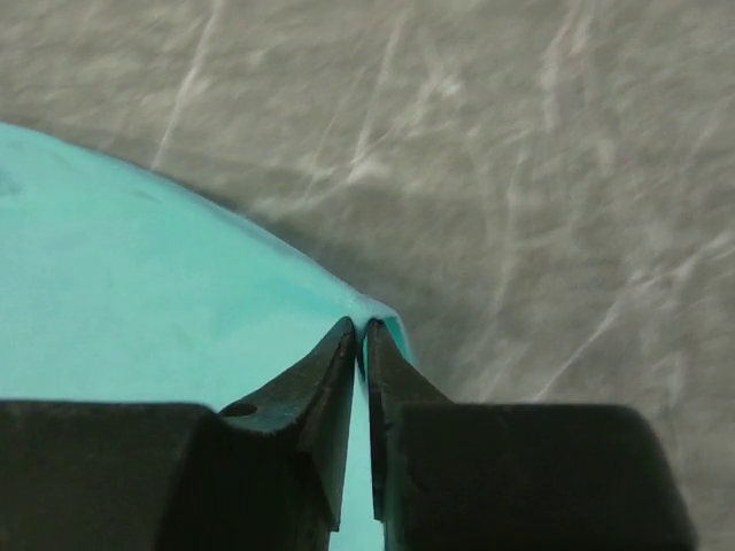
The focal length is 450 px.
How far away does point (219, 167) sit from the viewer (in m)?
0.276

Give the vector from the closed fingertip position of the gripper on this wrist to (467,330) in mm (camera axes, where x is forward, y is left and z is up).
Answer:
(114, -59, -15)

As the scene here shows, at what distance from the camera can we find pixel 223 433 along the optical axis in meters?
0.041

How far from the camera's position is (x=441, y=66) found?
0.269 meters

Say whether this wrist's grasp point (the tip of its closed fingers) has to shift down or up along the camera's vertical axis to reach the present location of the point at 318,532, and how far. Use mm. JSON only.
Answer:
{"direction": "down", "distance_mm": 35}

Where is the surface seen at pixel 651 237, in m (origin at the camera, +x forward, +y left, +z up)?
(0.258, -0.159, 0.021)

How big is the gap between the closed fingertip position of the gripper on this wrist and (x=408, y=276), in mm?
121

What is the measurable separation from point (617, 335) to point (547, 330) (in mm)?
40

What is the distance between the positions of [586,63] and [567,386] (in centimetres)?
18.9

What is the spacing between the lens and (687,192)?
0.845 ft

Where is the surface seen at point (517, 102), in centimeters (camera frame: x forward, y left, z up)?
(26.5, -8.3, 10.1)

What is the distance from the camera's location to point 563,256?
0.857 ft

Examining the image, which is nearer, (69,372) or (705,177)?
(705,177)

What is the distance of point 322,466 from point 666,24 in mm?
309

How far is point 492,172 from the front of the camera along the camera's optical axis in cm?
26.5

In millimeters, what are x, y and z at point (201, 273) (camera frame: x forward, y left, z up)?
(260, 101, 0)

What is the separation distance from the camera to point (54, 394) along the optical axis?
286 millimetres

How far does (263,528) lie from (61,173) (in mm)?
290

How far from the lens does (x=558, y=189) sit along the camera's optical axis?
0.262 meters

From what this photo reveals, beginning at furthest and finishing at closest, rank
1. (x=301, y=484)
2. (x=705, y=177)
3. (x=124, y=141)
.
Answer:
(x=124, y=141) > (x=705, y=177) > (x=301, y=484)

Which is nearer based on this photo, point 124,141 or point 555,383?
point 555,383

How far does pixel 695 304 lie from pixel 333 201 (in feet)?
0.713

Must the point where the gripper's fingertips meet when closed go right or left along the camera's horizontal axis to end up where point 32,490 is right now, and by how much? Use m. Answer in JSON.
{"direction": "left", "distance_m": 0.018}

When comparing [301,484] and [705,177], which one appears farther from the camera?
[705,177]

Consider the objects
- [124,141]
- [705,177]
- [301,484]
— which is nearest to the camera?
[301,484]

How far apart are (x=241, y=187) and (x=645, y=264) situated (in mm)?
243

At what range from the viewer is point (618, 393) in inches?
10.11
